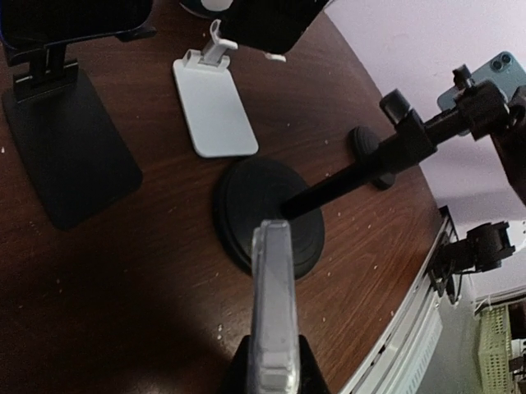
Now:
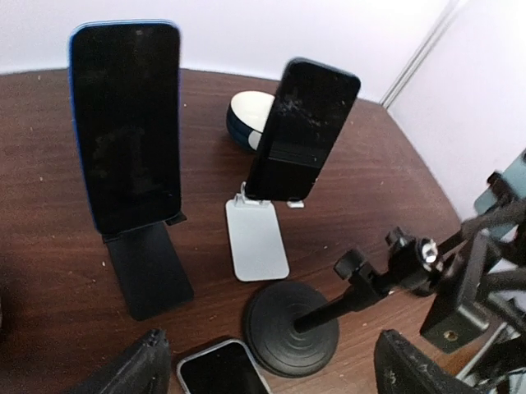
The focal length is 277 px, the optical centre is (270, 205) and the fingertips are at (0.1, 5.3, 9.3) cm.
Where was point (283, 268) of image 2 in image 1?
[252, 142]
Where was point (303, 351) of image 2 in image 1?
[295, 244]
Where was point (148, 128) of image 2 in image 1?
out of view
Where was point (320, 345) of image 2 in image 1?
[311, 237]
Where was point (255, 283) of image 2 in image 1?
[220, 160]
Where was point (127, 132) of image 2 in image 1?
out of view
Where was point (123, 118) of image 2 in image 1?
out of view
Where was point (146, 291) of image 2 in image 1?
[72, 181]
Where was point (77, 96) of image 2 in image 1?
out of view
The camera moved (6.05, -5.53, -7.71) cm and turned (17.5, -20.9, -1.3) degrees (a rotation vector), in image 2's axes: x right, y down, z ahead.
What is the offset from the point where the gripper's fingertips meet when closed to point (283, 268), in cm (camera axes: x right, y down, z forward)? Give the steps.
Match in image 1: (252, 142)
Lens distortion: small
With the camera's turn undone = (252, 142) rotated by (-17.5, 20.9, 1.3) degrees = (356, 229)
Parallax in x = 356 - 283 = 73 px
Pixels from centre = 356 - 270 = 86 px
Depth = (focal length * move right - pixels from centre * move ahead) / parallax = (277 * 6.05 - 86 * (-7.71)) / 73 = (1675.85 - (-663.06)) / 73 = 2338.91 / 73 = 32.0 cm
Right of the camera = (x - centre x) * depth / focal length = (283 - 270) * 32.0 / 277 = 1.5 cm
Down from the camera = (y - centre y) * depth / focal length = (268 - 205) * 32.0 / 277 = 7.3 cm
Offset = (right, down, depth) - fingertips = (1.5, 7.3, 32.0) - (0.1, 5.3, 9.3) = (1.4, 2.0, 22.7) cm
Would the fingertips close on that exact spot? no
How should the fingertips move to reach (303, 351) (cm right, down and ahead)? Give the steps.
Match in image 1: (295, 244)
Lens distortion: significant, but it mostly cancels in the depth
With the camera's turn undone = (295, 244) rotated by (-17.5, 20.9, 1.3) degrees = (413, 351)
Parallax in x = 413 - 303 = 110 px
Pixels from centre = 413 - 270 = 143 px
Depth = (focal length * move right - pixels from centre * move ahead) / parallax = (277 * 6.05 - 143 * (-7.71)) / 110 = (1675.85 - (-1102.53)) / 110 = 2778.38 / 110 = 25.3 cm
Right of the camera ≈ 3.4 cm
Down from the camera ≈ 14.8 cm
Offset = (right, down, depth) - fingertips = (3.4, 14.8, 25.3) - (0.1, 5.3, 9.3) = (3.3, 9.5, 16.0) cm
Would the fingertips close on that exact spot? no
